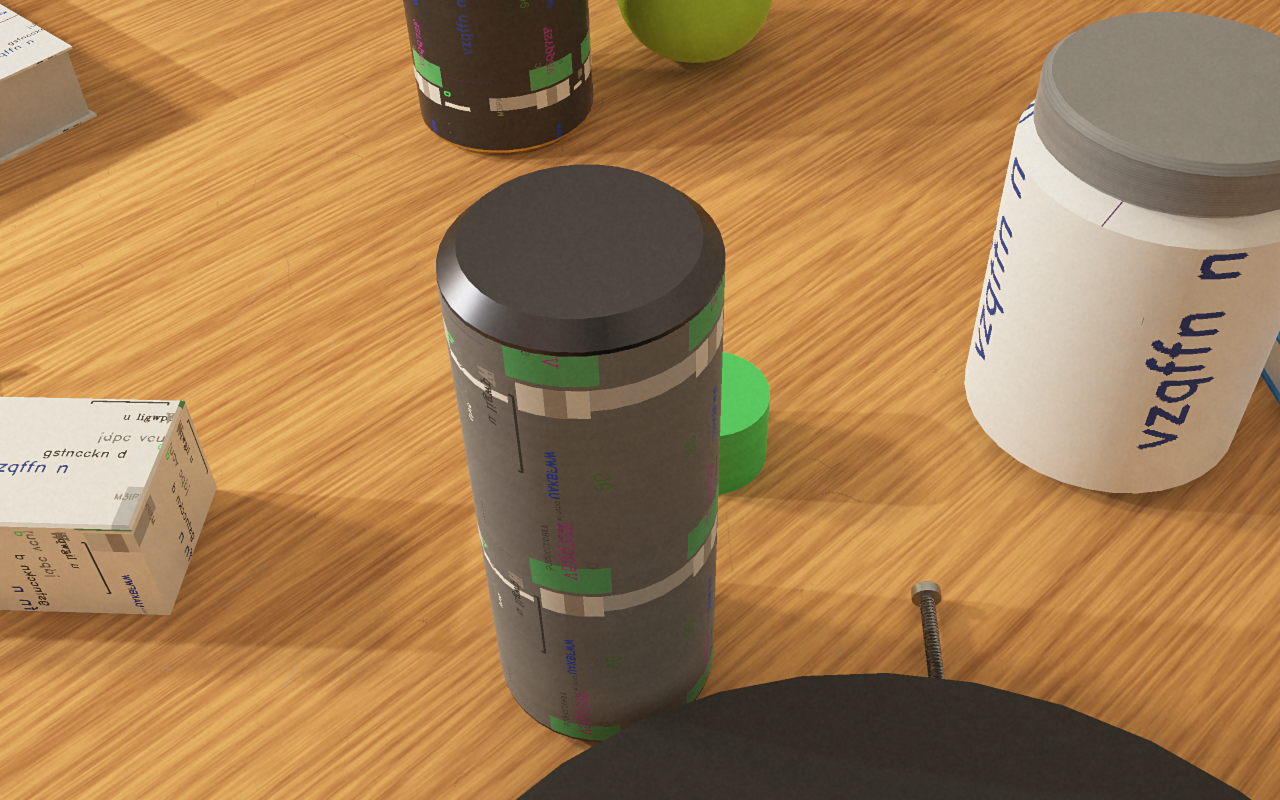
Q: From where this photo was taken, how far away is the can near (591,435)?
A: Roughly 239 mm.
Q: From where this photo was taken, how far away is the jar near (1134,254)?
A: Roughly 309 mm.
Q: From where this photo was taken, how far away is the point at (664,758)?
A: Roughly 296 mm.
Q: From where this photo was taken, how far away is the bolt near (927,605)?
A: Roughly 338 mm.
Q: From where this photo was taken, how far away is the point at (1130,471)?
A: Roughly 356 mm.
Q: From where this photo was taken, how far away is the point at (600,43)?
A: Roughly 547 mm.
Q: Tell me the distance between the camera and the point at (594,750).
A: Roughly 295 mm.
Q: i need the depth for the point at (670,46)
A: Roughly 511 mm.
